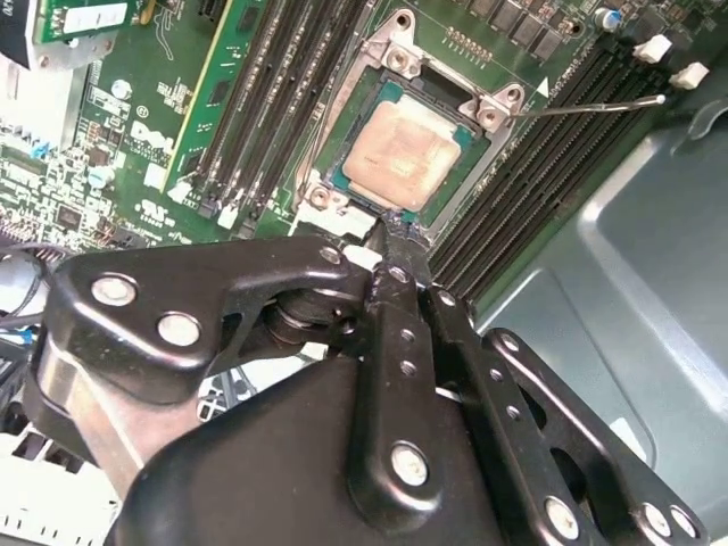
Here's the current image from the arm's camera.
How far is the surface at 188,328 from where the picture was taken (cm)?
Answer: 7.0 cm.
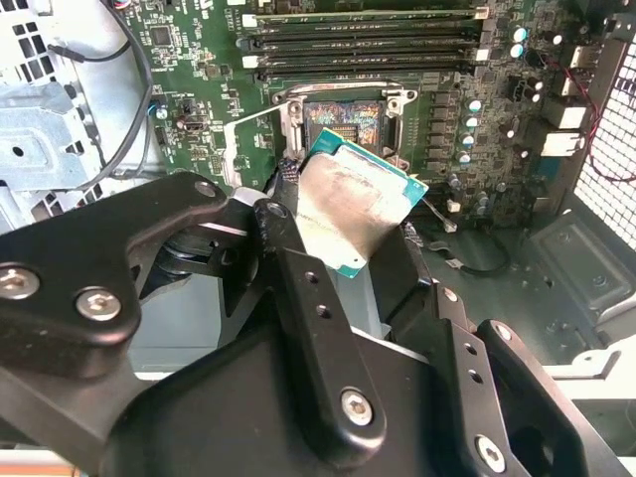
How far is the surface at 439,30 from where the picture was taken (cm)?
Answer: 25.3 cm.
